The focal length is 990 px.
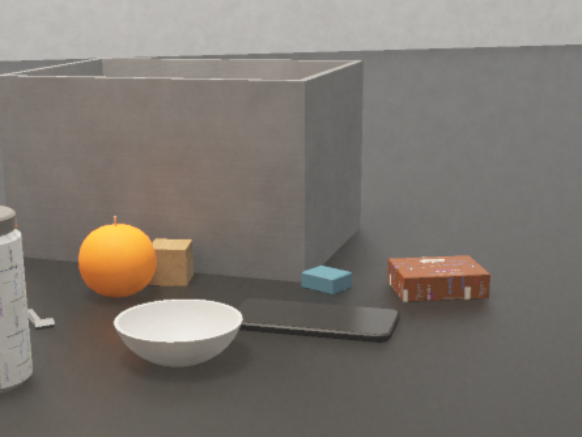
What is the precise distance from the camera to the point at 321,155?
112.5 cm

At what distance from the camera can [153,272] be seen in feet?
3.427

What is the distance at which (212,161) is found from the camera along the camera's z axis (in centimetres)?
109.7

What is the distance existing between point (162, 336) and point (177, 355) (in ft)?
0.276

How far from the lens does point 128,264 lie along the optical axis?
1.009m

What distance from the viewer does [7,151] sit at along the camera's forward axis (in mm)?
1175

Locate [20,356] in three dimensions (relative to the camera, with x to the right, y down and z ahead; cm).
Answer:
(-22.4, 11.4, 80.1)

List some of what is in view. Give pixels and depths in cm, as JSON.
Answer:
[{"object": "cube", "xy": [173, 263], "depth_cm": 107.7}, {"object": "phone", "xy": [318, 319], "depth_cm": 95.0}]

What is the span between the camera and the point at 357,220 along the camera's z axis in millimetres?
1320

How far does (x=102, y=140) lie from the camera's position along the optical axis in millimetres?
1133

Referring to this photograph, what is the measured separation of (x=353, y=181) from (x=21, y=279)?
0.579m

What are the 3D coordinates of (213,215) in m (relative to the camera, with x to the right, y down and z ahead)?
(-0.087, -0.004, 1.111)

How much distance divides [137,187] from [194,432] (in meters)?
0.461

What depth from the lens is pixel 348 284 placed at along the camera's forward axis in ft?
3.511
